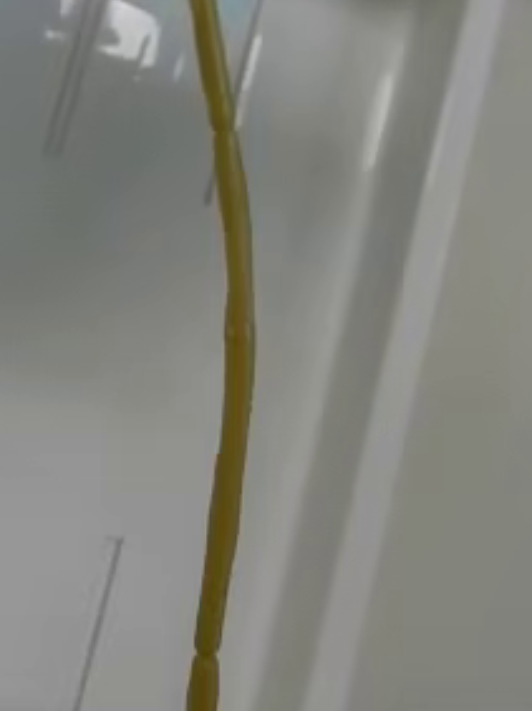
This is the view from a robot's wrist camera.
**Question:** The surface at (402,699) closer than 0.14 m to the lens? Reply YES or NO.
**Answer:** NO

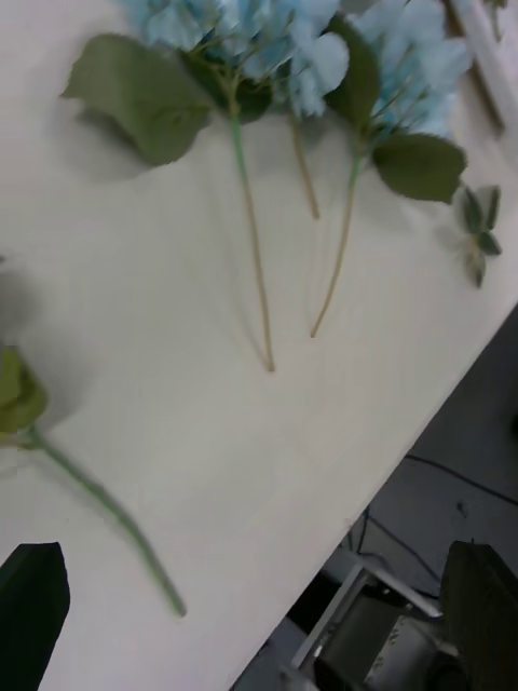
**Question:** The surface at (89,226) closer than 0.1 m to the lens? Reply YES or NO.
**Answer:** NO

